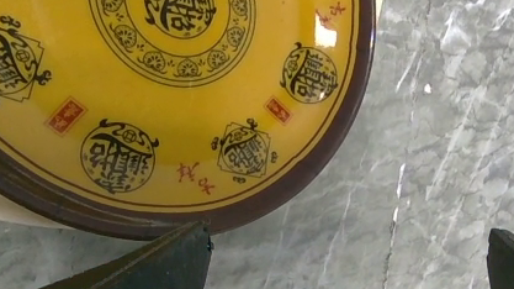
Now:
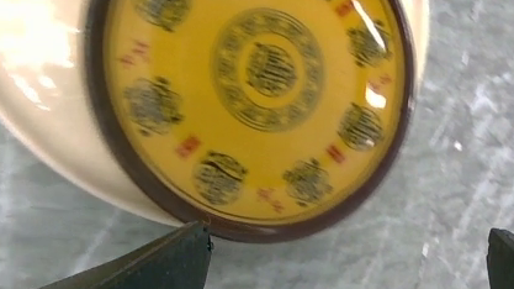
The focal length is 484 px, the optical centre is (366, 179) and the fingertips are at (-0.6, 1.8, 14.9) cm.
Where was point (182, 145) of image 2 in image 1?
[55, 114]
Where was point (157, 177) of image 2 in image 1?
[20, 163]
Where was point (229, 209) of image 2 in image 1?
[139, 197]
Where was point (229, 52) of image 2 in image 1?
out of view
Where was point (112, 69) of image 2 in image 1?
out of view
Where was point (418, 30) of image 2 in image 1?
out of view
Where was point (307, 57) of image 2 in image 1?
out of view
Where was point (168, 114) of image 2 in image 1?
[25, 71]
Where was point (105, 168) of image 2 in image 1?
out of view
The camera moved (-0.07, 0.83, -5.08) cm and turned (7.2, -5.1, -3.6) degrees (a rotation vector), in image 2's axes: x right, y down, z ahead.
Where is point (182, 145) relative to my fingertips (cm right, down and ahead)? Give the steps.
Match in image 1: (55, 114)
Lens distortion: small
With the camera's turn undone = (55, 114) rotated by (-7.2, 5.1, 3.6) degrees = (118, 160)
Shift in x = 118 − 182 = -64 px
Pixels from centre = 118 − 366 = -248 px
Depth = (focal length × move right − pixels from centre × move ahead) / shift = (484 × (-0.07) − (-248) × (-5.08)) / (-64) = (-33.88 − 1259.84) / (-64) = -1293.72 / (-64) = 20.2 cm
Right of the camera = (x − centre x) × depth / focal length = (182 − 366) × 20.2 / 484 = -7.7 cm
Down from the camera = (y − centre y) × depth / focal length = (145 − 179) × 20.2 / 484 = -1.4 cm
Offset = (right, down, depth) − fingertips = (-7.7, -1.4, 20.2) − (-0.6, 1.8, 14.9) = (-7.1, -3.2, 5.3) cm
Between the fingers? no
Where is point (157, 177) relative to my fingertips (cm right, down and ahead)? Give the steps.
Match in image 1: (20, 163)
Lens distortion: small
With the camera's turn undone = (20, 163) rotated by (-7.2, 5.1, 3.6) degrees = (81, 204)
Shift in x = 81 − 157 = -76 px
Pixels from centre = 81 − 366 = -285 px
Depth = (focal length × move right − pixels from centre × move ahead) / shift = (484 × (-0.07) − (-285) × (-5.08)) / (-76) = (-33.88 − 1447.8) / (-76) = -1481.68 / (-76) = 19.5 cm
Right of the camera = (x − centre x) × depth / focal length = (157 − 366) × 19.5 / 484 = -8.4 cm
Down from the camera = (y − centre y) × depth / focal length = (177 − 179) × 19.5 / 484 = -0.1 cm
Offset = (right, down, depth) − fingertips = (-8.4, -0.1, 19.5) − (-0.6, 1.8, 14.9) = (-7.8, -1.9, 4.6) cm
Between the fingers? no
